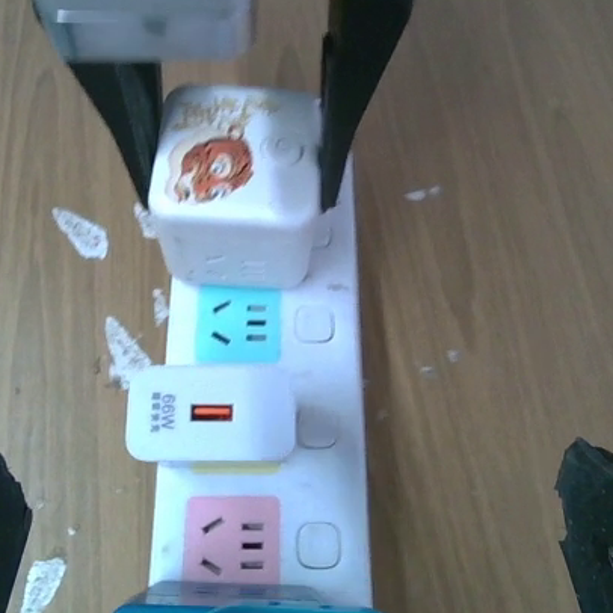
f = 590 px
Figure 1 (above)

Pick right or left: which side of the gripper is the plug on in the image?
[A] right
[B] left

[B]

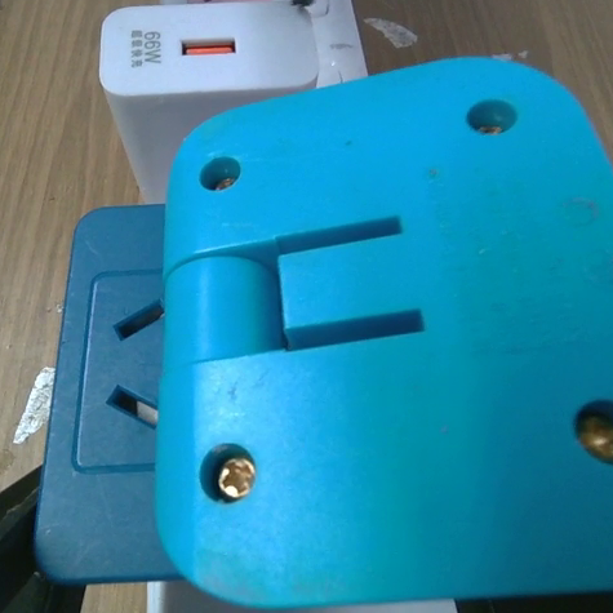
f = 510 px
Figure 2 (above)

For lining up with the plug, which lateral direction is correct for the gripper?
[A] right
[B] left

[B]

